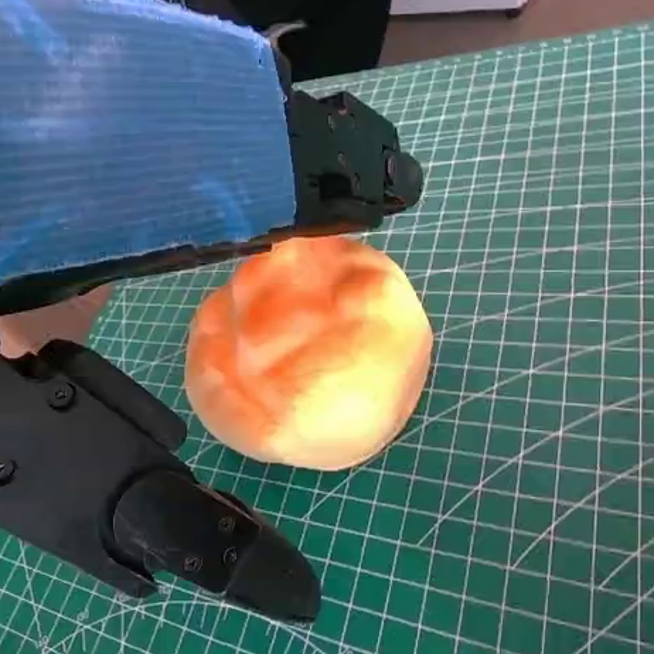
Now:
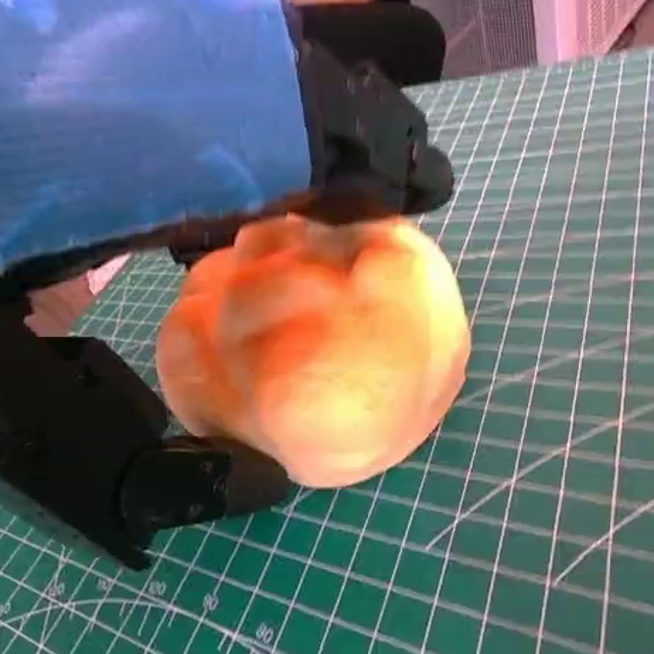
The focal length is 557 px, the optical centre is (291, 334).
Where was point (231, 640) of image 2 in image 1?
[275, 627]
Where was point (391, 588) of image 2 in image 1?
[393, 579]
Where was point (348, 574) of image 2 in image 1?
[359, 569]
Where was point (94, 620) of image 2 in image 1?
[162, 619]
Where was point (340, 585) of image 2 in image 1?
[354, 578]
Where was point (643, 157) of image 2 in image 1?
[583, 165]
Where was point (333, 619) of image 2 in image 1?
[351, 605]
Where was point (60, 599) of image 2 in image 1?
[130, 604]
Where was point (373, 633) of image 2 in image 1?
[382, 615]
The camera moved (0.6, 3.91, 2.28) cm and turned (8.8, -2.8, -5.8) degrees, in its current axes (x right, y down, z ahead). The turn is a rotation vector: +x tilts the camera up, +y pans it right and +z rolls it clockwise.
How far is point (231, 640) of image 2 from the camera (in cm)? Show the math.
Same point in image 1: (275, 627)
Lens distortion: small
Corrected for the turn = (275, 627) rotated by (-8.8, 2.8, 5.8) degrees = (265, 744)
Disparity in y = 744 - 640 = 104 px
Pixels from centre = 744 - 334 = 410 px
Depth = (focal length · move down - pixels from centre · move ahead) / disparity = (557 · 3.91 - 410 · 2.28) / 104 = (2177.87 - 934.8) / 104 = 1243.07 / 104 = 12.0 cm
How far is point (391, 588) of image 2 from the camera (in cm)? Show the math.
Same point in image 1: (393, 579)
Lens distortion: small
Corrected for the turn = (393, 579) rotated by (-8.8, 2.8, 5.8) degrees = (399, 704)
Disparity in y = 704 - 588 = 116 px
Pixels from centre = 704 - 334 = 370 px
Depth = (focal length · move down - pixels from centre · move ahead) / disparity = (557 · 3.91 - 370 · 2.28) / 116 = (2177.87 - 843.6) / 116 = 1334.27 / 116 = 11.5 cm
